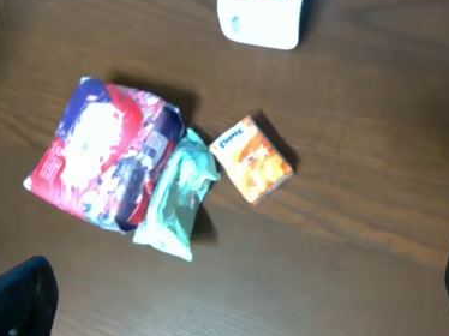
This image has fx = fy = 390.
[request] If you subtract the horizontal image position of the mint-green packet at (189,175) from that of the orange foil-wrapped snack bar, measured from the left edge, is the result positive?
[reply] Yes.
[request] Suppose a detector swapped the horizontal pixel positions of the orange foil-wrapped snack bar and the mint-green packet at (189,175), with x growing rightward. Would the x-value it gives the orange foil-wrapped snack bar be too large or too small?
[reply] Too small.
